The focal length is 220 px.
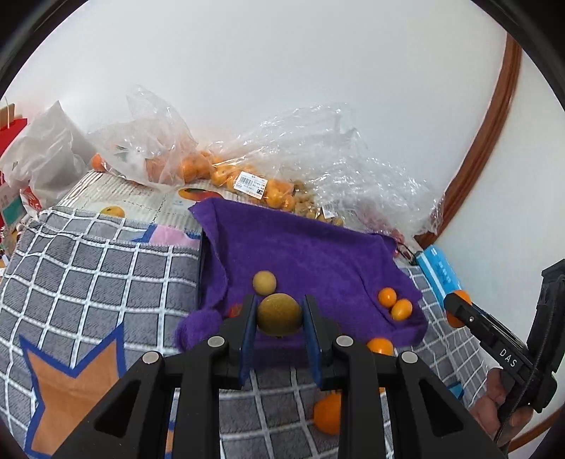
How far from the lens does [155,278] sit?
7.94 inches

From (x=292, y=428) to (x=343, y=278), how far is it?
229mm

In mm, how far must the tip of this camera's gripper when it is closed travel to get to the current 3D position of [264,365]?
89

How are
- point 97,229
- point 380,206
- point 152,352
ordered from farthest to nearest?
1. point 380,206
2. point 97,229
3. point 152,352

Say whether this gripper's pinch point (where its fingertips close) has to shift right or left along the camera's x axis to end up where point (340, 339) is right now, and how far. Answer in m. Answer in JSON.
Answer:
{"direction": "right", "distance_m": 0.024}

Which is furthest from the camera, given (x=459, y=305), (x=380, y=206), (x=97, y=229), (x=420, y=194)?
(x=380, y=206)

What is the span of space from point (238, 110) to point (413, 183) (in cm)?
35.4

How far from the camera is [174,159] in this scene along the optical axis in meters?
0.249

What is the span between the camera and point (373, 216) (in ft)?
1.383

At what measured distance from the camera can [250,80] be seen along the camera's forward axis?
329 mm

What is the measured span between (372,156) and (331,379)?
1.768ft

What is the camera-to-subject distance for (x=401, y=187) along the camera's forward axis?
327mm

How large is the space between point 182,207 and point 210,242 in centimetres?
10.8

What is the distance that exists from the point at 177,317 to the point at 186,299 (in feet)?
0.078

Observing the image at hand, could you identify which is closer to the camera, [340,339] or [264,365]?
[340,339]

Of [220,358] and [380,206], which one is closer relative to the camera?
[220,358]

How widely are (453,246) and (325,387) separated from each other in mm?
768

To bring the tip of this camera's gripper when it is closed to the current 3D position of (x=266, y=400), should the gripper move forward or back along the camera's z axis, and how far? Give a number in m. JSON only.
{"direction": "forward", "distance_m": 0.025}

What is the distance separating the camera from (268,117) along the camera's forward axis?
38.6 cm

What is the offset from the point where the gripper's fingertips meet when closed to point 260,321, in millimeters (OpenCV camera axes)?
(-9, 4, -25)

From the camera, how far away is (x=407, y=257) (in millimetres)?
463

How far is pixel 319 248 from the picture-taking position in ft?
1.159

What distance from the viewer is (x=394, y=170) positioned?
0.337 meters

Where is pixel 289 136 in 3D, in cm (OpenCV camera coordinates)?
(1.9, -20.3, 36.5)

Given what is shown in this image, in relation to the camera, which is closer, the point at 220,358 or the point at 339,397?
the point at 220,358

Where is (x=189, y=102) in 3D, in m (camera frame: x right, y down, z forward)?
(-0.178, -0.286, 0.336)

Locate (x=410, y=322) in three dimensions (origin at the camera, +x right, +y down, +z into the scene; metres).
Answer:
(0.199, 0.115, 0.269)
